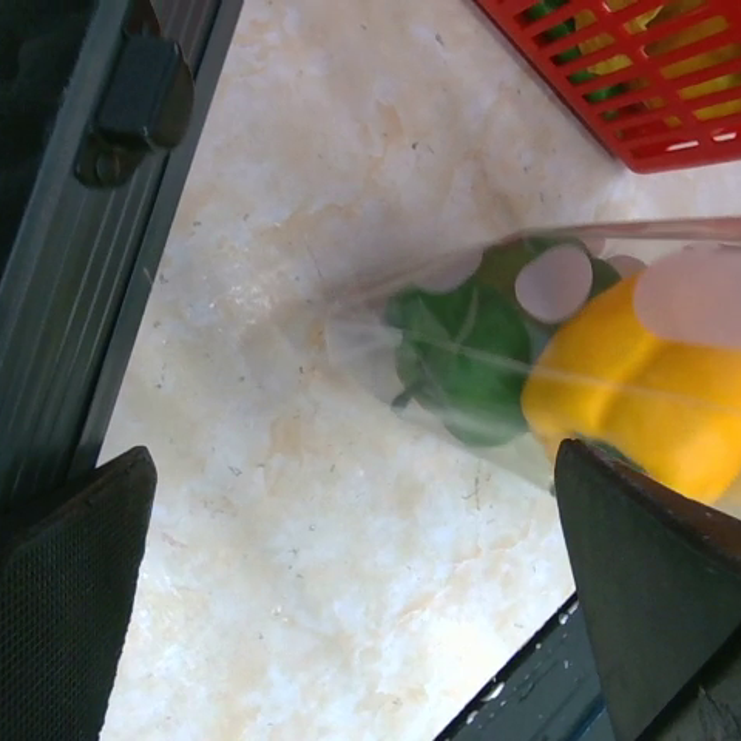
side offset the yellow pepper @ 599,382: 2.8 in to the right
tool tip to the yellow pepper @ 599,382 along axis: 1.7 in
